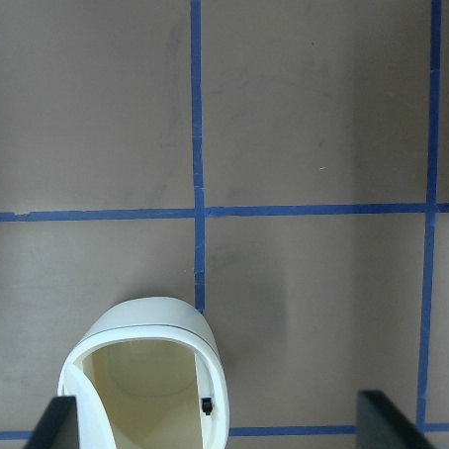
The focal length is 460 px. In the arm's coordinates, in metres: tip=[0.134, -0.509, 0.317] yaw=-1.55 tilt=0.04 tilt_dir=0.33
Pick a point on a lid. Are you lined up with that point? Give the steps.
Lid: pixel (97, 447)
Where the gripper would land: (197, 278)
Gap right in the picture ≈ -0.079 m
Gap up in the picture ≈ -0.108 m
Picture right, in the arm's axes = (cos(yaw), sin(yaw)) = (cos(-1.55), sin(-1.55)) = (0.021, -1.000)
Picture up, in the arm's axes = (-sin(yaw), cos(yaw)) = (1.000, 0.021)
Move = gap right × picture right + gap up × picture up = -0.079 × (0.021, -1.000) + (-0.108) × (1.000, 0.021) = (-0.110, 0.077) m
Target = tip + move = (0.134, -0.509) + (-0.110, 0.077) = (0.024, -0.432) m
Length of the move = √((-0.110)² + 0.077²) = 0.134 m
Lined up (within 0.02 m)? 0.134 ≥ 0.02, so no
